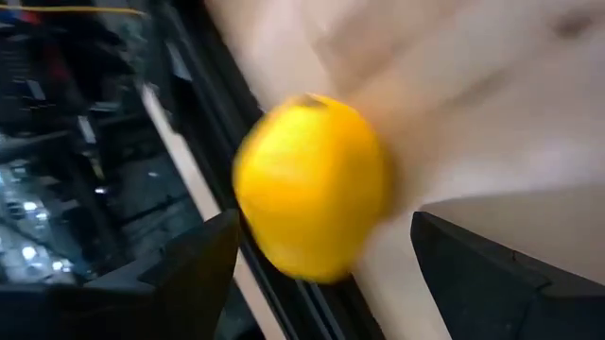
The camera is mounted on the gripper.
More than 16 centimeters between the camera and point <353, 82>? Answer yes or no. No.
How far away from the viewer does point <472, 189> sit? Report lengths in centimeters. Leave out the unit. 9.5
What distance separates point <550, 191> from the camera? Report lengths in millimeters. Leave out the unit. 79
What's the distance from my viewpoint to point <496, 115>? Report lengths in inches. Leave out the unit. 3.2
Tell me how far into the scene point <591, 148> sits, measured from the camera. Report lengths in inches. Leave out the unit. 2.8
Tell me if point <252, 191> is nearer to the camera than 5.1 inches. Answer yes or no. Yes.
